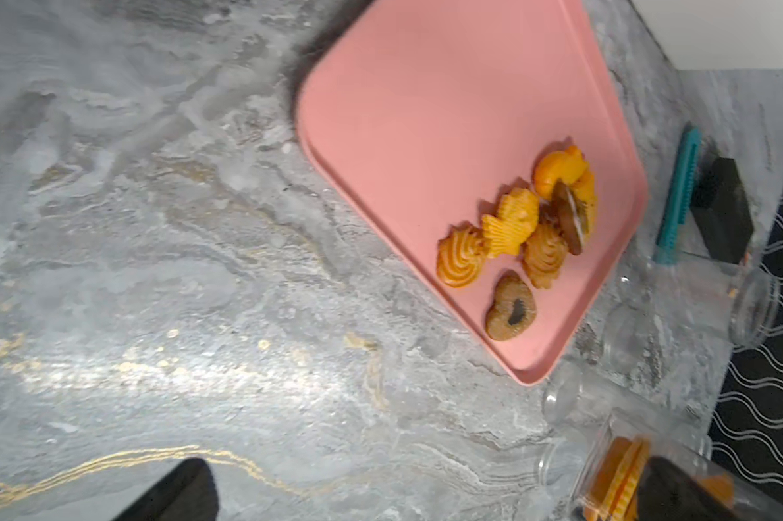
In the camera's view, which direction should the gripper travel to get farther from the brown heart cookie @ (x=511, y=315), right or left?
left

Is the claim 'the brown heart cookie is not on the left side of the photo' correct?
yes

